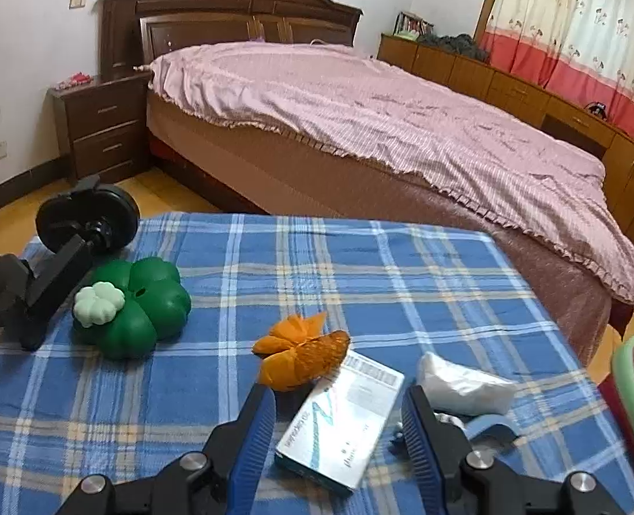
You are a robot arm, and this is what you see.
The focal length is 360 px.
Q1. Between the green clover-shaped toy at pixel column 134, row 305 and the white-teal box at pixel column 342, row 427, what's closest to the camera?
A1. the white-teal box

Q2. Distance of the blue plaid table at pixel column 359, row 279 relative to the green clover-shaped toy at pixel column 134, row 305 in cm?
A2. roughly 19 centimetres

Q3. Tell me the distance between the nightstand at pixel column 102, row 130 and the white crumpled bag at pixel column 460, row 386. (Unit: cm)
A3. roughly 168 centimetres

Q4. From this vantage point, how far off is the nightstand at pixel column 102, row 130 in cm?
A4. roughly 132 centimetres

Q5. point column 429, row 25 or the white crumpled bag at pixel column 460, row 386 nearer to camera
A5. the white crumpled bag at pixel column 460, row 386

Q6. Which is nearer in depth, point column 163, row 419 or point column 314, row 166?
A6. point column 163, row 419

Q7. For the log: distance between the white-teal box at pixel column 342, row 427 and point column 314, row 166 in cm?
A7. roughly 85 centimetres

